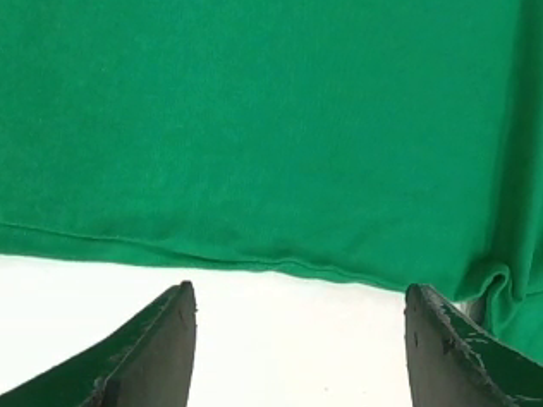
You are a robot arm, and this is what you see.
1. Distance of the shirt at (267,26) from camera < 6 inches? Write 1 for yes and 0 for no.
0
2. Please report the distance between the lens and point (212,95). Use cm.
27.2 centimeters.
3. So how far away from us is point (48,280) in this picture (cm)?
24.5 centimeters.
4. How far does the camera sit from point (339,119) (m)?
0.313 meters.
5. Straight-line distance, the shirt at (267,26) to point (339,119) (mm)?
57 millimeters.
